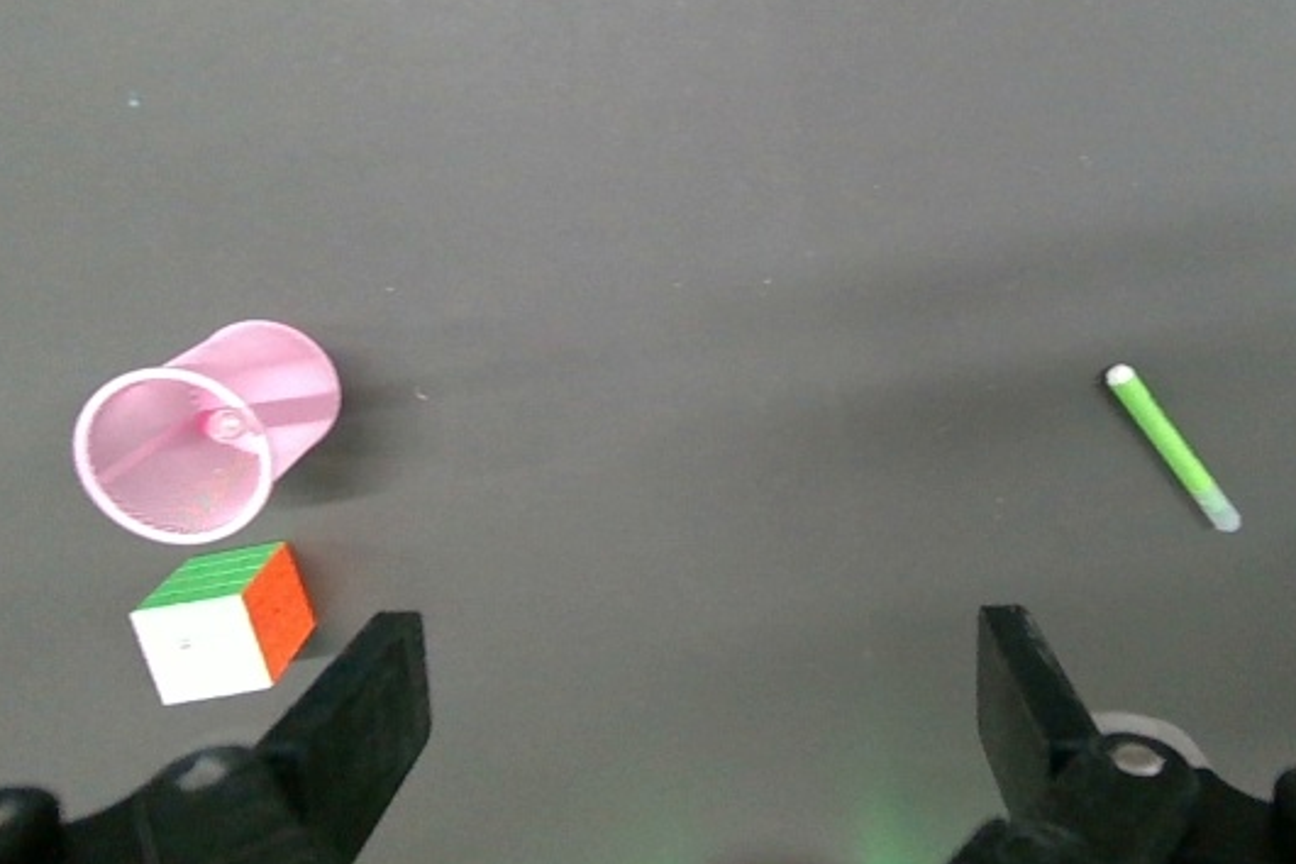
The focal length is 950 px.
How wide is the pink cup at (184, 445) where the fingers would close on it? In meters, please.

approx. 0.08 m

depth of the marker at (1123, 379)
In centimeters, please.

approx. 55 cm

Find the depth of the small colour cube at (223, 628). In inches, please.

approx. 20 in

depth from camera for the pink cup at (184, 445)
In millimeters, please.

approx. 497 mm

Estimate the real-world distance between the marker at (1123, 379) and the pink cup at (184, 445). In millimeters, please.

approx. 518 mm

